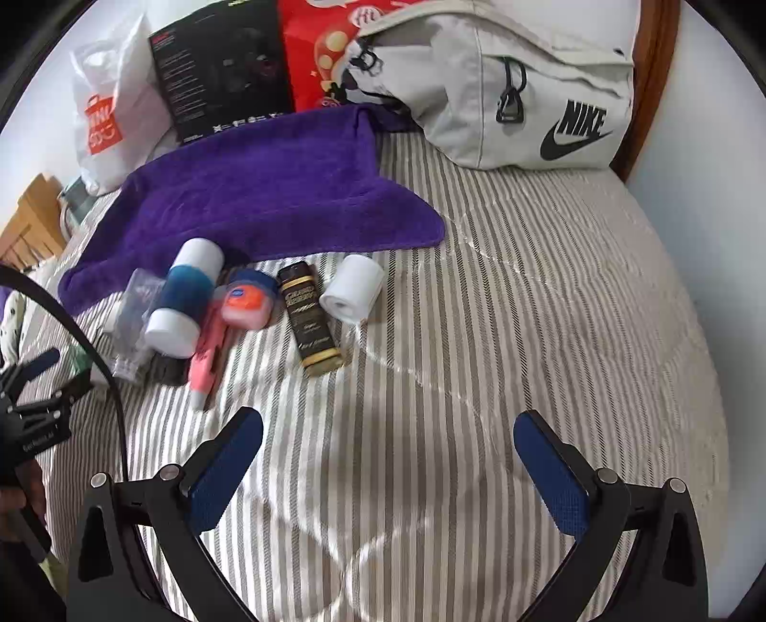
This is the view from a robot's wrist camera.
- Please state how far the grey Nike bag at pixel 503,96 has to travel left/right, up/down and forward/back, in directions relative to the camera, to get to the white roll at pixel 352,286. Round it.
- left 12 cm, down 18 cm and back 2 cm
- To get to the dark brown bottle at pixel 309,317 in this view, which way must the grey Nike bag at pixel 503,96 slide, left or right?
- left
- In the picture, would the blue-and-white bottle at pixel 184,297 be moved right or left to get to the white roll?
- right
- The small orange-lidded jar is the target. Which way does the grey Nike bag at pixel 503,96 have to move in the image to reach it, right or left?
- left
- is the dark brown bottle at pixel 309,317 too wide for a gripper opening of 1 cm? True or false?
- true
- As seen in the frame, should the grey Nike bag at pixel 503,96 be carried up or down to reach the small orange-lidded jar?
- down
